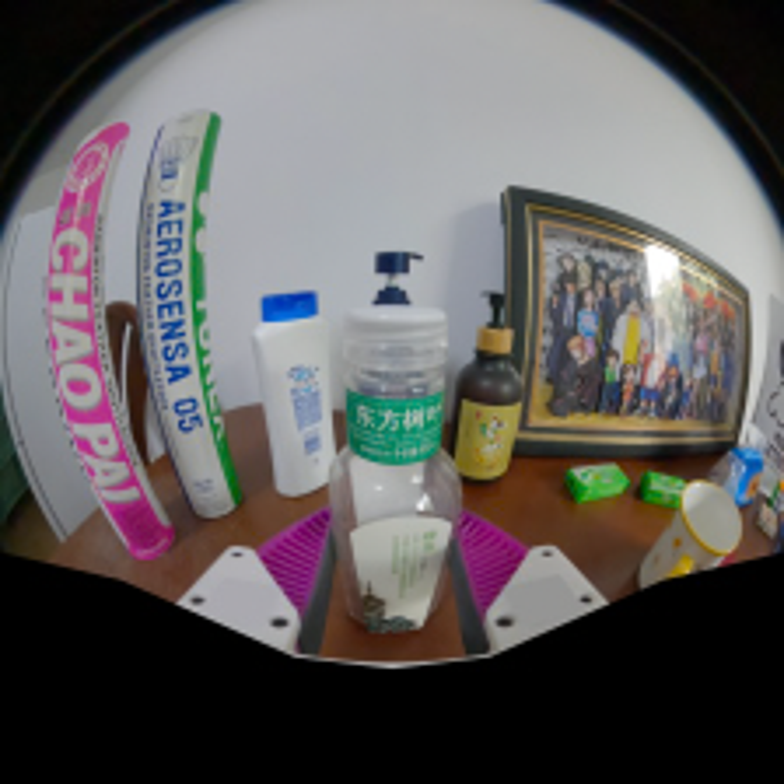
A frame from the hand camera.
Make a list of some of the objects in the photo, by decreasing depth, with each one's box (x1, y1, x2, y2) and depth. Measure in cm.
green packet: [567, 462, 630, 504]; 27.8 cm
brown pump bottle: [448, 290, 522, 483]; 27.8 cm
blue pump dispenser: [374, 252, 424, 304]; 25.0 cm
white bottle: [252, 290, 336, 497]; 24.4 cm

